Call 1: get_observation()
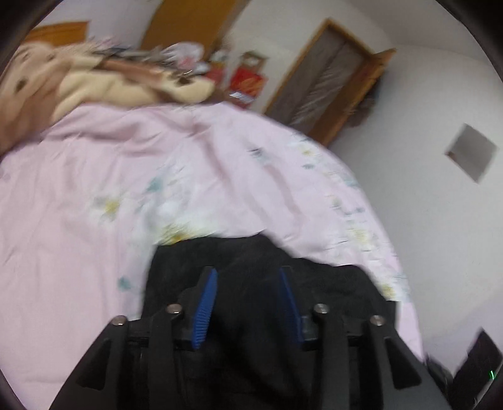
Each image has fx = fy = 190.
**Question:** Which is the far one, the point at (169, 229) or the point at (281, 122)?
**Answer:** Comparing how far the point at (169, 229) and the point at (281, 122) are from the camera, the farther is the point at (281, 122).

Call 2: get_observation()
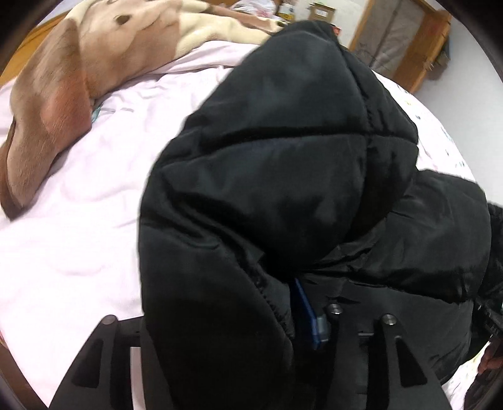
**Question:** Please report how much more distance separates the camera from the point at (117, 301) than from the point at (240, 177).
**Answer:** Taking the point at (240, 177) as the reference, the point at (117, 301) is farther away by 2.8 inches.

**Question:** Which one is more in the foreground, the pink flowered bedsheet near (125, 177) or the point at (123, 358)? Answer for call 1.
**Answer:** Looking at the pink flowered bedsheet near (125, 177) and the point at (123, 358), what sits nearer the lens is the point at (123, 358).

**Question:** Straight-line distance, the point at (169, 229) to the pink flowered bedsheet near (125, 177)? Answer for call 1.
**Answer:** Taking depth into account, the point at (169, 229) and the pink flowered bedsheet near (125, 177) are 5.9 inches apart.

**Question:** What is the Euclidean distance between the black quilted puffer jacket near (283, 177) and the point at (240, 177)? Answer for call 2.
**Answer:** The Euclidean distance from the black quilted puffer jacket near (283, 177) to the point at (240, 177) measures 0.7 inches.

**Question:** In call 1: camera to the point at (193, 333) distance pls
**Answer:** The point at (193, 333) is at a depth of 2.5 inches.

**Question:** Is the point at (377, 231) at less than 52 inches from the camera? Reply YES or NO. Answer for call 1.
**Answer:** YES

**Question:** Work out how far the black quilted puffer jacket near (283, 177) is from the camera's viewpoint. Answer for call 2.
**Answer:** In camera coordinates, the black quilted puffer jacket near (283, 177) has a depth of 3.1 inches.

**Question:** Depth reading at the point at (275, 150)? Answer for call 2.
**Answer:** The distance between the lens and the point at (275, 150) is 3.1 inches.

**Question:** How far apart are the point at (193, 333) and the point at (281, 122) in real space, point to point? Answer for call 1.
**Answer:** distance from the point at (193, 333) to the point at (281, 122) is roughly 118.9 inches

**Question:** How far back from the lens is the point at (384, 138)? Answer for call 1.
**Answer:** The depth of the point at (384, 138) is 57.5 inches.

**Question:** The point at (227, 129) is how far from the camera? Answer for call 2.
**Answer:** The point at (227, 129) appears at a camera distance of 3.2 inches.

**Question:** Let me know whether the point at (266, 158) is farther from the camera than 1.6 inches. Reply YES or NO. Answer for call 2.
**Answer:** YES

